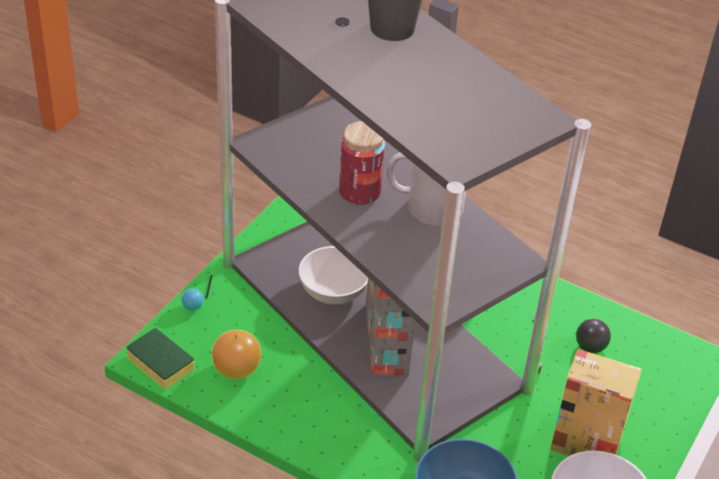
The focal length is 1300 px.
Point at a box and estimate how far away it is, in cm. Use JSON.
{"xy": [594, 405], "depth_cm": 186.3}
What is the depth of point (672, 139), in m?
3.65
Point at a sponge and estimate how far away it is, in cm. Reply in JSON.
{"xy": [160, 358], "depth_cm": 201.9}
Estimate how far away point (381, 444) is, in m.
1.95
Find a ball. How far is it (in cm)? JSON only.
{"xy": [593, 335], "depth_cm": 207.3}
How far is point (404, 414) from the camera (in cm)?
197.9
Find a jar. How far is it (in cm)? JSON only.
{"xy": [361, 164], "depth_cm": 187.9}
